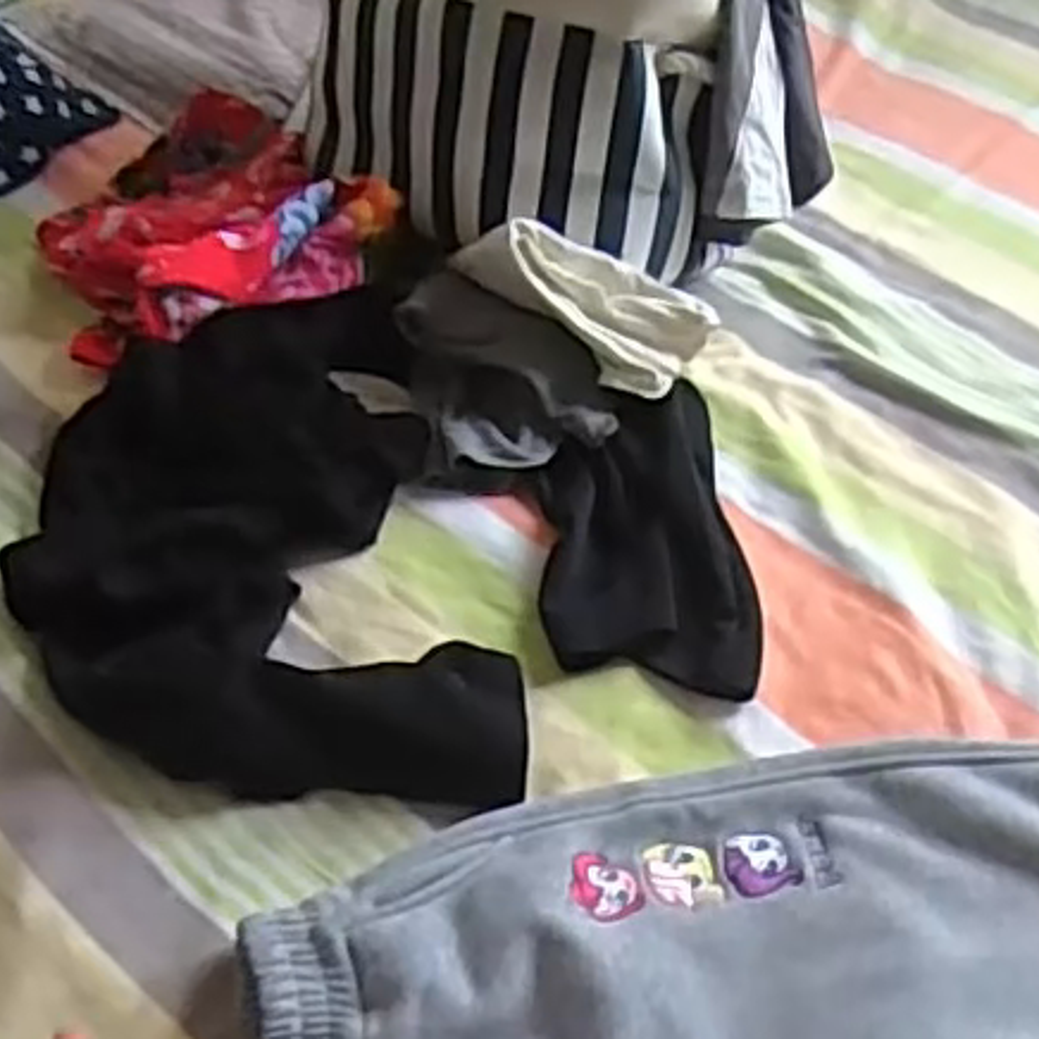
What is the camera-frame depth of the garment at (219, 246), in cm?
94.5
